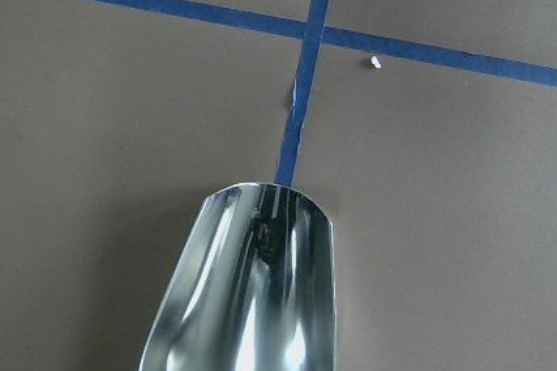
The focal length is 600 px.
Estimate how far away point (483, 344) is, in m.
0.335
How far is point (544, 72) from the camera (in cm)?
34.0
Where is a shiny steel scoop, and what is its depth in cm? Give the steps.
Location: (236, 365)
Edges: (157, 316), (334, 316)
Apparent size = 334 − 157 = 177 px
Actual size ≈ 9.2 cm
Distance from the camera = focal length × actual size ÷ apparent size = 600 × 9.2 ÷ 177 = 31.2 cm
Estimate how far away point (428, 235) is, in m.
0.338
